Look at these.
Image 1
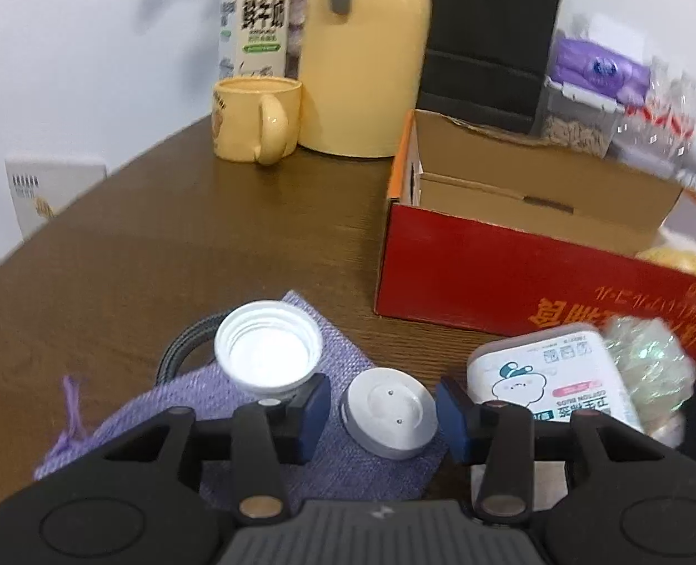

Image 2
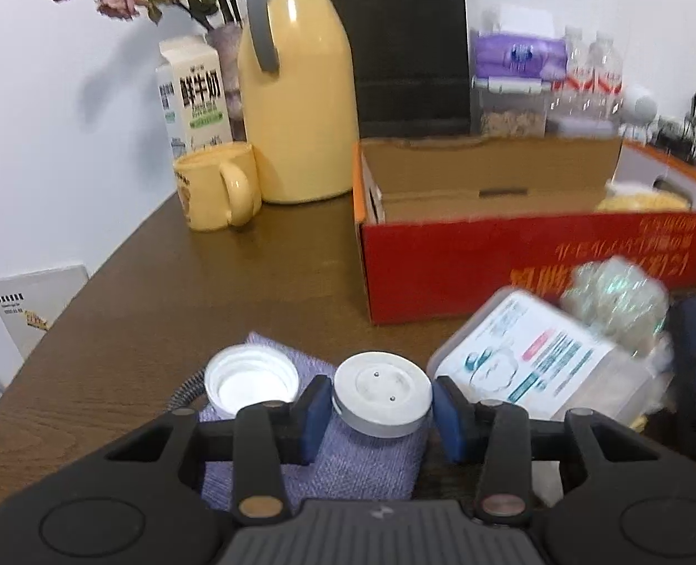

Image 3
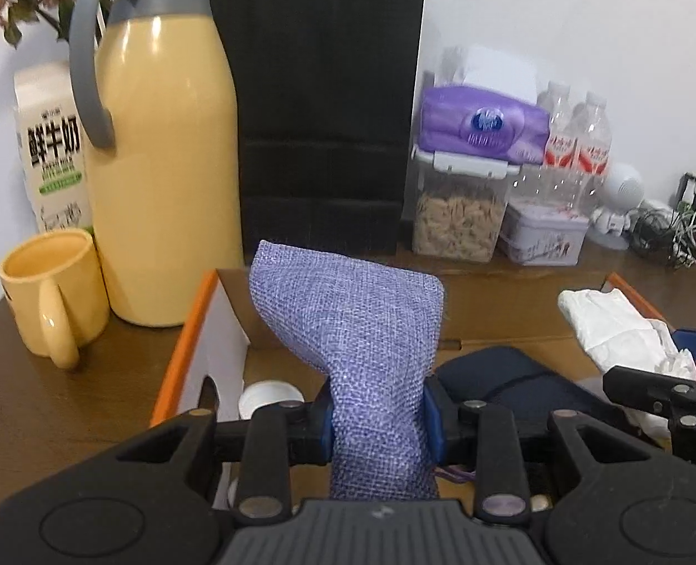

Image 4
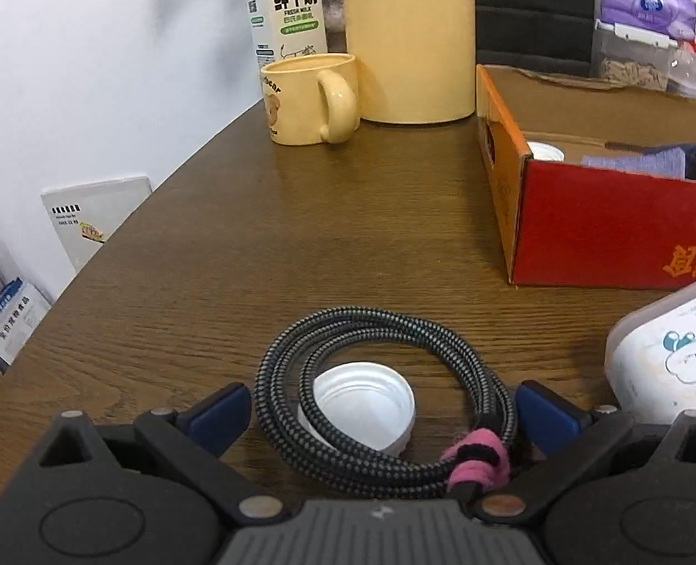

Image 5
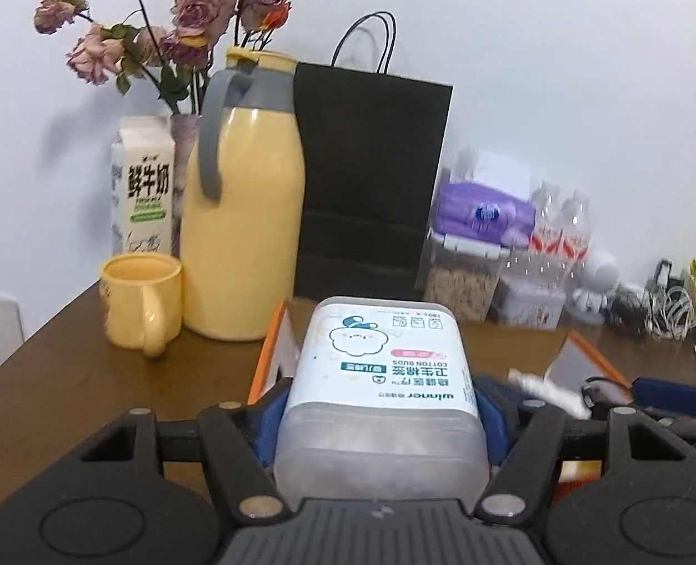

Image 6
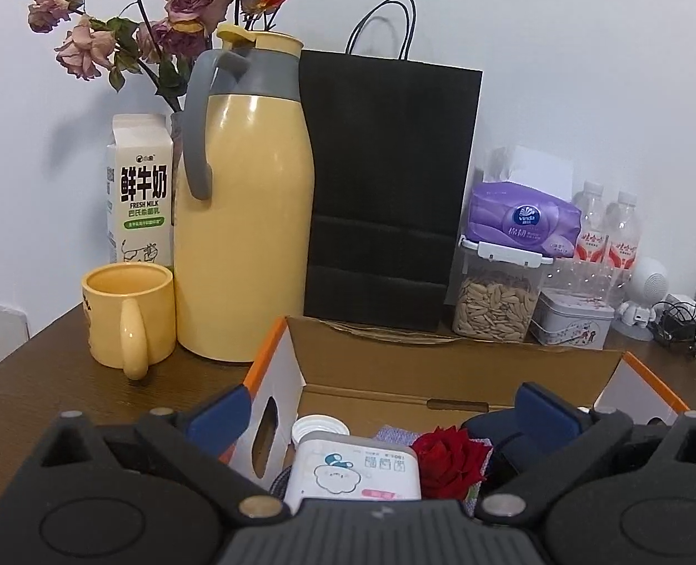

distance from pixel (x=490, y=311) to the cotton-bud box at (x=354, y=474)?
361 millimetres
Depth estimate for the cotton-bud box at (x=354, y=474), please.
176 millimetres
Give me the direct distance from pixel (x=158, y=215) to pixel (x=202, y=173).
176 millimetres
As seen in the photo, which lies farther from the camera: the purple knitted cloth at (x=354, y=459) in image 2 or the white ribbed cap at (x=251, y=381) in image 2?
The white ribbed cap
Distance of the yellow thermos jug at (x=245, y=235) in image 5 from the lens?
414 millimetres
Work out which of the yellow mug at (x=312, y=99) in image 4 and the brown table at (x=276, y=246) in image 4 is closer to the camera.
The brown table
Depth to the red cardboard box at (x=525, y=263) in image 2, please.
233 millimetres
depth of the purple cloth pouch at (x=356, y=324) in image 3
137 millimetres
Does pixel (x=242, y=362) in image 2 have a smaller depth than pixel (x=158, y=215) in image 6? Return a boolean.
True
